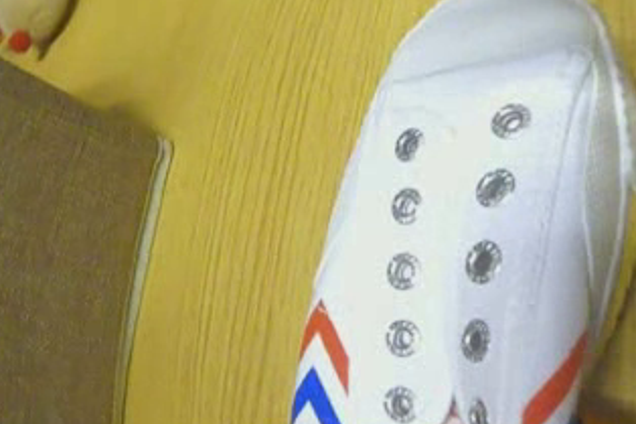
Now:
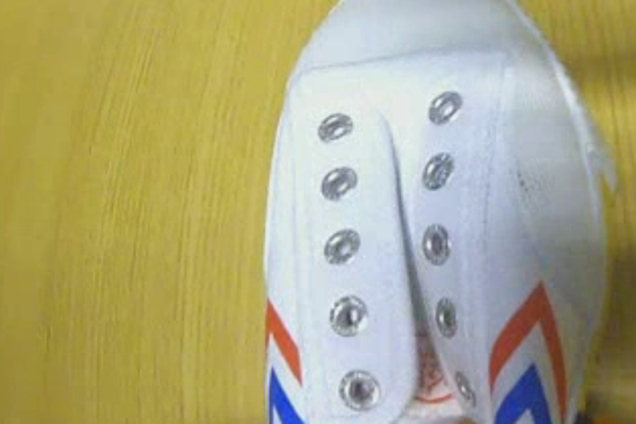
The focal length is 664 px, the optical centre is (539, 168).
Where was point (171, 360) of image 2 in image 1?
out of view
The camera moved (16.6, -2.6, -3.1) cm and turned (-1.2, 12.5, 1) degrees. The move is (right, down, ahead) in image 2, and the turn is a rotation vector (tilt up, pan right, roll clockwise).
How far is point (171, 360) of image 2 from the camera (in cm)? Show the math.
Match in image 1: out of view, so can't triangulate
Estimated depth ≈ 19.2 cm
